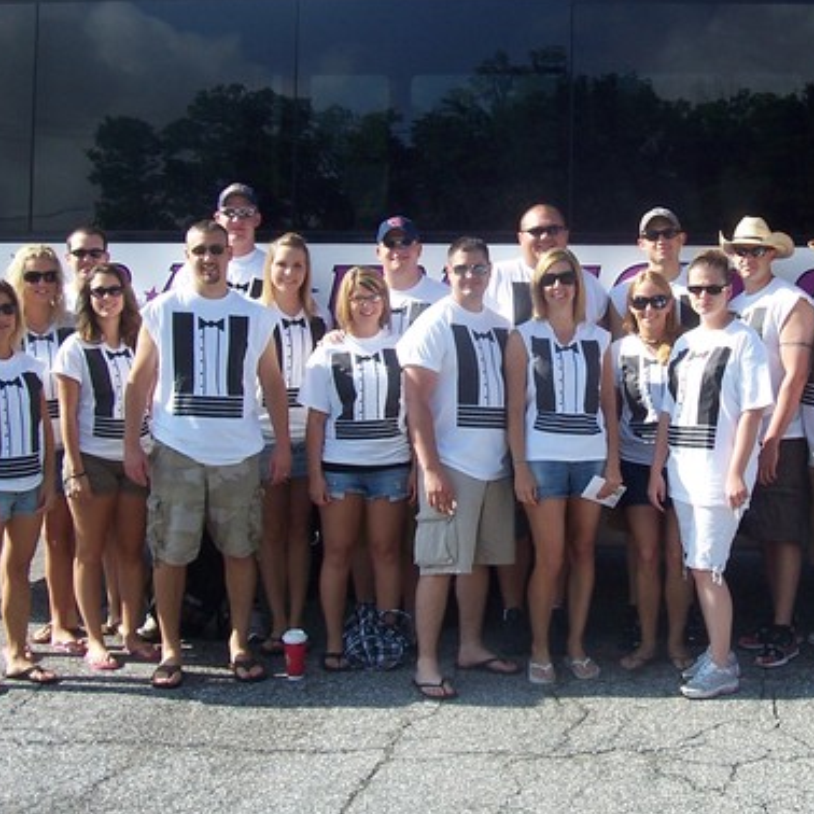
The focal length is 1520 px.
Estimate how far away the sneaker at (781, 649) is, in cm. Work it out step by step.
Edge pixels: (752, 645), (803, 645)
True size parallel to the image plane ~ 21.2 cm
Size in pixels = 803 - 752 = 51 px
Distance from the camera = focal length * true size / size in pixels = 1520 * 21.2 / 51 = 631.8 cm
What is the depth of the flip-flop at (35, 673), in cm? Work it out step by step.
Edge pixels: (5, 668), (59, 679)
True size parallel to the image plane ~ 20.7 cm
Size in pixels = sqrt((59 - 5)**2 + (679 - 668)**2) = 55 px
Distance from the camera = focal length * true size / size in pixels = 1520 * 20.7 / 55 = 572.1 cm
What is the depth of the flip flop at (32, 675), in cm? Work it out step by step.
Edge pixels: (4, 669), (59, 680)
True size parallel to the image plane ~ 21.1 cm
Size in pixels = sqrt((59 - 4)**2 + (680 - 669)**2) = 56 px
Distance from the camera = focal length * true size / size in pixels = 1520 * 21.1 / 56 = 572.7 cm
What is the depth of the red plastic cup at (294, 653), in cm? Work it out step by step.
Edge pixels: (294, 628), (294, 679)
True size parallel to the image plane ~ 19.8 cm
Size in pixels = 679 - 628 = 51 px
Distance from the camera = focal length * true size / size in pixels = 1520 * 19.8 / 51 = 590.1 cm
